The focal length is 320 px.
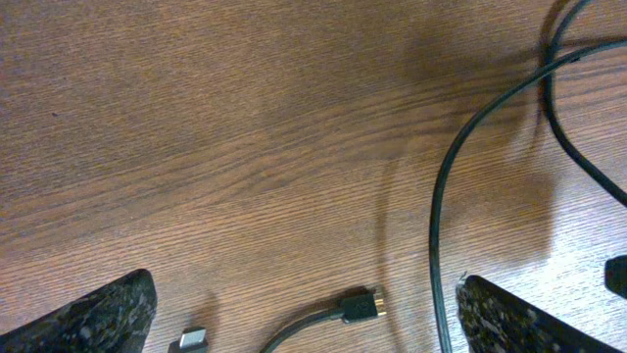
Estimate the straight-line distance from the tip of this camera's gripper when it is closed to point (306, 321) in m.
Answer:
0.116

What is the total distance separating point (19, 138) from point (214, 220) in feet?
0.405

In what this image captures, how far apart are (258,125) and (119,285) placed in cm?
13.5

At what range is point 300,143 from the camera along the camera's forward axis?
0.658ft

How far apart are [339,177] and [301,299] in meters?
0.080

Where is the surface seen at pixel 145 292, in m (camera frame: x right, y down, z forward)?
(-0.047, 0.032, 0.089)

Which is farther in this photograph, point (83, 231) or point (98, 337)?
point (83, 231)

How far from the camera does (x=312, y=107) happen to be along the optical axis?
7.95 inches

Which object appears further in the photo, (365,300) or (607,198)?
(607,198)

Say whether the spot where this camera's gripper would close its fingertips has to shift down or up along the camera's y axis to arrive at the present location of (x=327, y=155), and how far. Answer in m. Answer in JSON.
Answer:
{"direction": "up", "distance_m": 0.047}

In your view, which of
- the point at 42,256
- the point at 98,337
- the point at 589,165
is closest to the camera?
the point at 98,337

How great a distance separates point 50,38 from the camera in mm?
189

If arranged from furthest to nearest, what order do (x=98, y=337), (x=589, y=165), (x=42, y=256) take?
(x=589, y=165) → (x=42, y=256) → (x=98, y=337)

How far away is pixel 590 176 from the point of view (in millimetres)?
218

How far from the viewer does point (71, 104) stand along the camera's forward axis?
0.620 feet

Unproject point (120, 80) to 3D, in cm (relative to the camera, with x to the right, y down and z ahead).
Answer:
(-11.8, -5.9, 19.2)

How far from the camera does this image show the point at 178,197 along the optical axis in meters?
0.193

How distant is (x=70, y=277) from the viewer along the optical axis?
18.6 cm

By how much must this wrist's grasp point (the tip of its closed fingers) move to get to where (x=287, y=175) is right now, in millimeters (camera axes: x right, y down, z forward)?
(-16, -35, 104)

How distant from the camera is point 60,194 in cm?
18.7

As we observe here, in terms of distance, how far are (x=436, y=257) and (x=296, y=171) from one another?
4.18 inches

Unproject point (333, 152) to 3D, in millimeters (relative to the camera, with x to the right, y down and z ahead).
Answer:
(12, -16, 202)

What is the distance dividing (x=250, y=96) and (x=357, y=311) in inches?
5.86

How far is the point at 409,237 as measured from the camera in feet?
0.674

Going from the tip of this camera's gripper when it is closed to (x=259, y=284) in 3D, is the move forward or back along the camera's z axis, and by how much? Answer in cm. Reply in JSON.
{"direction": "forward", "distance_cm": 10.1}

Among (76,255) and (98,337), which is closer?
(98,337)

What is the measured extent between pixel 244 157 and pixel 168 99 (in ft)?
0.192
